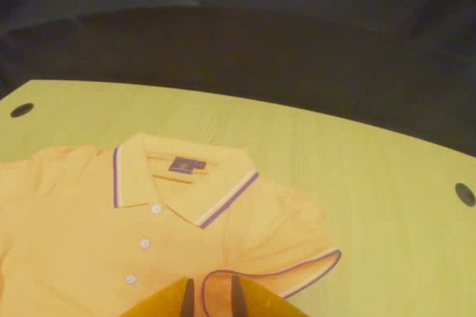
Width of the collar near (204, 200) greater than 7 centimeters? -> Yes.
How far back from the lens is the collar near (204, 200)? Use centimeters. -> Approx. 27.4 centimeters.
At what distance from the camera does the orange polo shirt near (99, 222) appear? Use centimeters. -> Approx. 24.4 centimeters.
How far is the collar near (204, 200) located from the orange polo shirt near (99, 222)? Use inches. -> Approx. 4.5 inches.
